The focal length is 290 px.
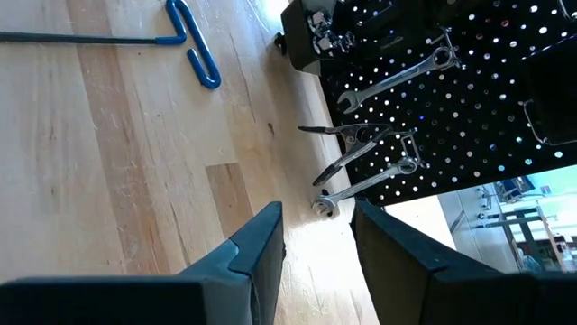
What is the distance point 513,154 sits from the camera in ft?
1.019

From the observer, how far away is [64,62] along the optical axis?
0.214 metres

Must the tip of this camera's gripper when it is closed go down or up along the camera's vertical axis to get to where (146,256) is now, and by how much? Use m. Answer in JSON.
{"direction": "down", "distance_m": 0.051}

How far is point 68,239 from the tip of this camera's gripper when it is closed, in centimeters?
17.5

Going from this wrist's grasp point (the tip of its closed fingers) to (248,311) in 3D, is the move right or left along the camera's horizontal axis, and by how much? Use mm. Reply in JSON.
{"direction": "left", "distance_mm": 19}

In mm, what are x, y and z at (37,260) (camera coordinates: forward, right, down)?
(171, -152, 57)

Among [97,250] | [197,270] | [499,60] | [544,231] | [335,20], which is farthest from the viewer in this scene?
[544,231]

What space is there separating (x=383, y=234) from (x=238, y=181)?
0.245 m

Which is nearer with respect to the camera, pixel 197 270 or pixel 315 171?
pixel 197 270

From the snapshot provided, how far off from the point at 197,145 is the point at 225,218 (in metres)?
0.076

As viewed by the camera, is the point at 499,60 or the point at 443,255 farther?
the point at 499,60

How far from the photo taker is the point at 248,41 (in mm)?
394

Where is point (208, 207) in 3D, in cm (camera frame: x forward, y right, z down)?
(27.1, -7.9, 4.0)

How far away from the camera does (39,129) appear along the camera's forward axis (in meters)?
0.190

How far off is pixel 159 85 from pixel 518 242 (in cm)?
502.4

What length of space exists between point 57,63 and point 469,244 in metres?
4.446

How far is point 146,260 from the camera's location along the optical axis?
0.709 ft

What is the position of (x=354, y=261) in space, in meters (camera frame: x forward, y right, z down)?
(0.432, 0.091, 0.144)

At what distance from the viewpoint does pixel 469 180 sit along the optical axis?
1.117 feet

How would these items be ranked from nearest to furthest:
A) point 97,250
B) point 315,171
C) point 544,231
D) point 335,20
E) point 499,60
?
point 97,250, point 499,60, point 335,20, point 315,171, point 544,231

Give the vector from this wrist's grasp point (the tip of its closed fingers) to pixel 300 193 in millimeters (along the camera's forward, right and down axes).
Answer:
(274, -1, 20)

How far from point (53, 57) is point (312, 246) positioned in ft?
1.025

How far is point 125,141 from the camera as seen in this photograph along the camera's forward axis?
0.758ft

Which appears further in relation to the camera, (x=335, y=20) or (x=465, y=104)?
(x=335, y=20)

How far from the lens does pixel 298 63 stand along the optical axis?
0.369 metres

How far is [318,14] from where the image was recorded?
1.156ft

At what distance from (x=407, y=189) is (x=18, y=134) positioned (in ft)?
1.272
